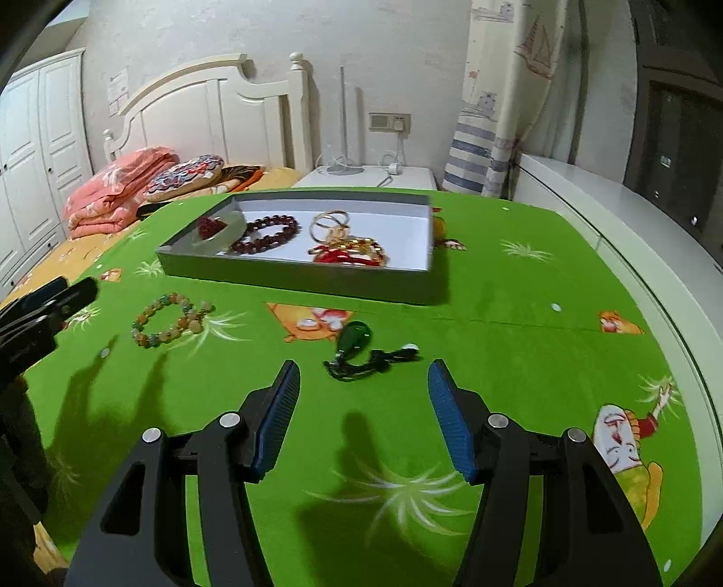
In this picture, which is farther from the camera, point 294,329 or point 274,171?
point 274,171

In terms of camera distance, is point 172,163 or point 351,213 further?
point 172,163

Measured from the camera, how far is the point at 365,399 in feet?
0.518

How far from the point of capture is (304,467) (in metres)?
0.126

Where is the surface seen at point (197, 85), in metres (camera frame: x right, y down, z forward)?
(-0.820, -1.051, 0.883)

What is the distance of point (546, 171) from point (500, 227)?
0.273 m

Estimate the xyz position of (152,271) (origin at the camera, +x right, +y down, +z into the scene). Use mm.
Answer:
(-266, -34, 276)

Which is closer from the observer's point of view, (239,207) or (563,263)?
(563,263)

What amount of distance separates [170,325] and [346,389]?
17.1 centimetres

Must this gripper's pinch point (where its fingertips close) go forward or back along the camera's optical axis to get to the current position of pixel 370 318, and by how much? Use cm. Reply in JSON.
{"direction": "forward", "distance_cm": 8.0}

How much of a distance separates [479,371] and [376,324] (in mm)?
82

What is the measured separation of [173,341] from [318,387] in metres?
0.135

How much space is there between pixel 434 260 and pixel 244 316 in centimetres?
18.4

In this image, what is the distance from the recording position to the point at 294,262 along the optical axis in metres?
0.216

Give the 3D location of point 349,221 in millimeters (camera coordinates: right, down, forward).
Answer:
(-18, -95, 334)

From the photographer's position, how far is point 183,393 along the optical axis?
0.512 feet

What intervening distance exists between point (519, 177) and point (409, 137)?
0.625 m

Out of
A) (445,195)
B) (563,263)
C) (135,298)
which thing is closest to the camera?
(135,298)

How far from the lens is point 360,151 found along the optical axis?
111.3cm

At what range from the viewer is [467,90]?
670 mm

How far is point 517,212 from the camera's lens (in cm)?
37.7

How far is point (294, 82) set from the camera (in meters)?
0.878

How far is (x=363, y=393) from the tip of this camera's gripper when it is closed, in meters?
0.038

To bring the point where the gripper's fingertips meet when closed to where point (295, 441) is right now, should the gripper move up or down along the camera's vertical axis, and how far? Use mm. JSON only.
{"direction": "down", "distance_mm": 43}

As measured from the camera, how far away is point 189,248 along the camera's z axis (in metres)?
0.298

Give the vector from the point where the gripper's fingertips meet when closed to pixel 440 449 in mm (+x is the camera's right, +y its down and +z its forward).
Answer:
(40, 45, 1)

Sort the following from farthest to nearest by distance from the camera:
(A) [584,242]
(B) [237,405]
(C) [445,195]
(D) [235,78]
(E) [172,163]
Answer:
(E) [172,163] → (D) [235,78] → (C) [445,195] → (A) [584,242] → (B) [237,405]
